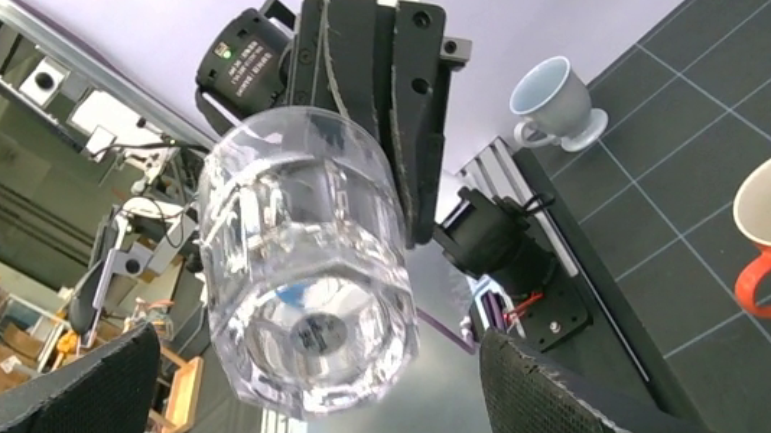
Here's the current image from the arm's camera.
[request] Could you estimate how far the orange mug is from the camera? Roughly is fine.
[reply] About 39 cm
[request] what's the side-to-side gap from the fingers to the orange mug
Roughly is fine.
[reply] Right 30 cm
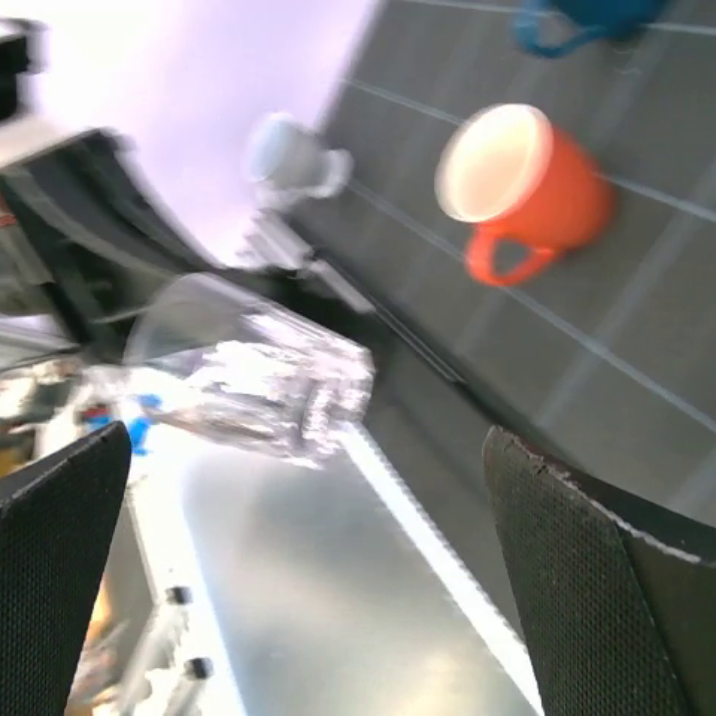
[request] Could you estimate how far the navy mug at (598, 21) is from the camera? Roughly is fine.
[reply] About 42 cm
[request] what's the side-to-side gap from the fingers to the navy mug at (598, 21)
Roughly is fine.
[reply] Right 20 cm
